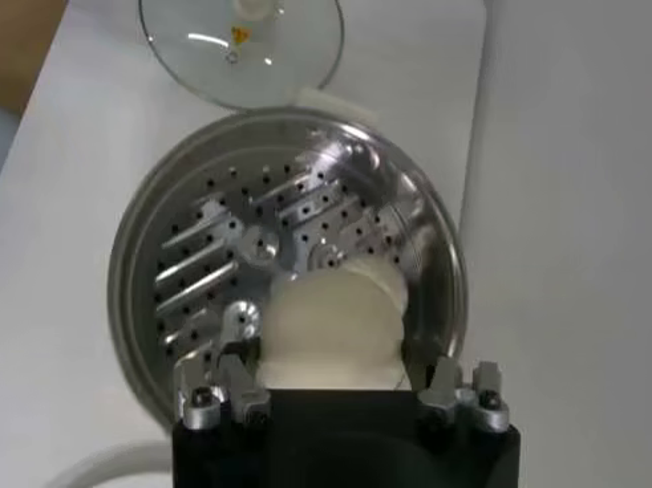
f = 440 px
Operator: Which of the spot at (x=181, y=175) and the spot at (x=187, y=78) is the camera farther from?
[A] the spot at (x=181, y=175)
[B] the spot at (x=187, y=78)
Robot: B
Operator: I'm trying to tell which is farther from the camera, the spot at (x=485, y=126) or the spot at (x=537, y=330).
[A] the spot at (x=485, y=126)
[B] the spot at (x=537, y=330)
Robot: A
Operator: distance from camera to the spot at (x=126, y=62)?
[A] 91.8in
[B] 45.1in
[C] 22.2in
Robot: C
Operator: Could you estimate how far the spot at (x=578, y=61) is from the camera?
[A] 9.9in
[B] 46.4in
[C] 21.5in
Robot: C
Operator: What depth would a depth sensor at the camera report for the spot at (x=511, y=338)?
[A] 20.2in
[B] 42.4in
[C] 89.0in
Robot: A
